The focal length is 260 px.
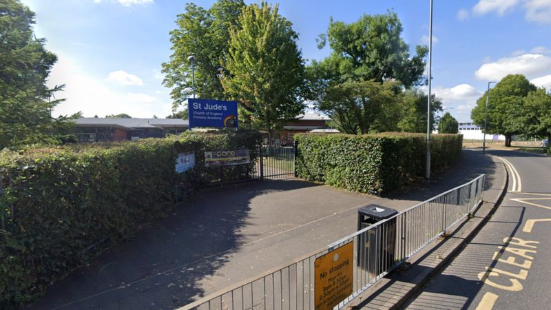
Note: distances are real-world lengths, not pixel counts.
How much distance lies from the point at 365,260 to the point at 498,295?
1908 millimetres

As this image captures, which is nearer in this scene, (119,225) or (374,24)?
(119,225)

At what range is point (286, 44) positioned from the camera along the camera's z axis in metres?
20.6

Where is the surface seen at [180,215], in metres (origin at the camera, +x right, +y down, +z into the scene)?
(-2.67, 1.69, 7.34)

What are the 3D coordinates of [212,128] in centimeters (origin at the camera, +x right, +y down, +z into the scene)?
(-329, -138, 1366)

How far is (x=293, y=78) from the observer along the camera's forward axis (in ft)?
69.3

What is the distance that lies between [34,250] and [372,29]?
3008 cm

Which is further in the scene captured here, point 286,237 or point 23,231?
point 286,237

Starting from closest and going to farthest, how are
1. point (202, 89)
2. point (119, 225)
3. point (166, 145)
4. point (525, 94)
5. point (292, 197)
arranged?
point (119, 225) → point (166, 145) → point (292, 197) → point (202, 89) → point (525, 94)

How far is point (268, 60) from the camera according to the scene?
19625 mm

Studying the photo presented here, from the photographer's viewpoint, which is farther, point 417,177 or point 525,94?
point 525,94

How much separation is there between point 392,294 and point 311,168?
28.1 feet

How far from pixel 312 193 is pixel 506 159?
78.8 feet

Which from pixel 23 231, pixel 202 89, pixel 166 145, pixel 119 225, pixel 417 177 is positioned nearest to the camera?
pixel 23 231

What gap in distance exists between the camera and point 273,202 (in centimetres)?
877

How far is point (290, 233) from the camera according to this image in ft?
20.2

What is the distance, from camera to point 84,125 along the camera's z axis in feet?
115

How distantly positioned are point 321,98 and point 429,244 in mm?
18824

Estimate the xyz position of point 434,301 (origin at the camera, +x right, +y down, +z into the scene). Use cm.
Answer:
(222, 203, 364)

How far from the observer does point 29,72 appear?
33.4 feet

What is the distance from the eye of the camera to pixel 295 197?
9430 millimetres

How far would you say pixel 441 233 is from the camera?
5785 mm

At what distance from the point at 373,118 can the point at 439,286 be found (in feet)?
65.4
